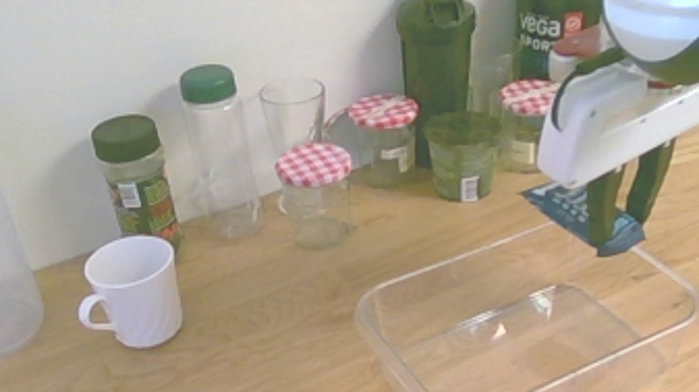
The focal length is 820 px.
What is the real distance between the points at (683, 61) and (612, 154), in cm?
17.7
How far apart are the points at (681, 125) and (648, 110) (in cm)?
5.4
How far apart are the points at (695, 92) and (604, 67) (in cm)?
11.3
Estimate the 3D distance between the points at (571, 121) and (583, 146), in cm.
2.1
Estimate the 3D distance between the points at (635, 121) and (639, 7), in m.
0.181
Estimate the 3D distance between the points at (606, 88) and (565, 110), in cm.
3.4
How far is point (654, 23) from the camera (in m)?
0.444
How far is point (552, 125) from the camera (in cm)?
60.0
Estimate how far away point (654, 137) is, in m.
0.645
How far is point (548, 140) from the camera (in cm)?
60.7
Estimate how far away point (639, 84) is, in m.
0.595
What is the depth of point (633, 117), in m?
0.617
